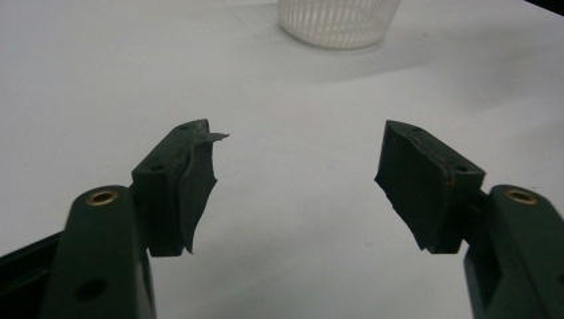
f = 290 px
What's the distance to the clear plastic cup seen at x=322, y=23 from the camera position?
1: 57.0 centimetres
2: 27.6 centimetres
2
